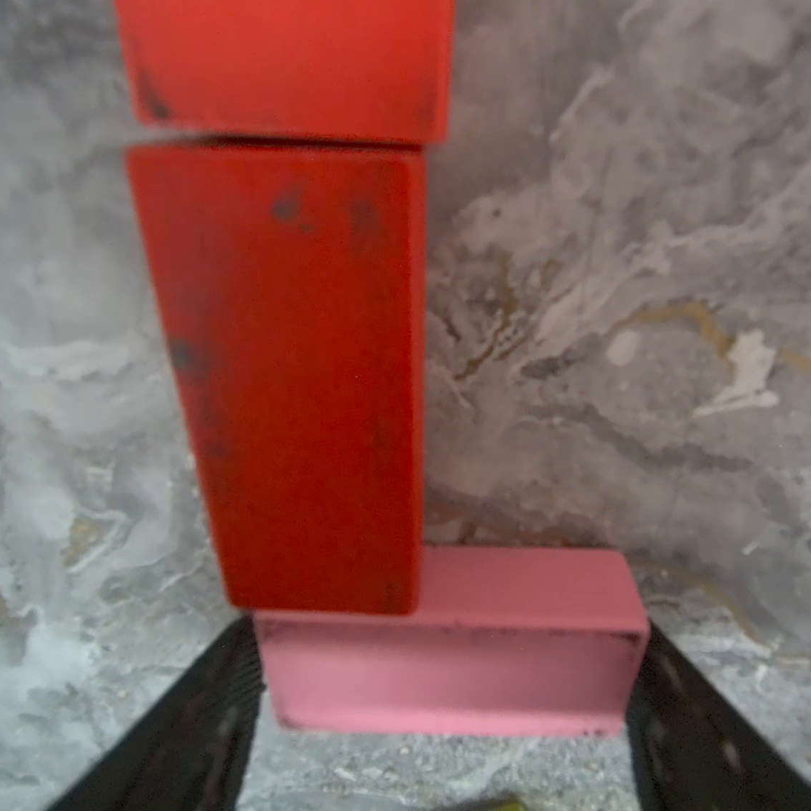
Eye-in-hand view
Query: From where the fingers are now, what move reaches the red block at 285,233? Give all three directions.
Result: left: 0.016 metres, up: 0.078 metres, back: 0.013 metres
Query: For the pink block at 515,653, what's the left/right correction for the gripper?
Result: right: 0.011 metres
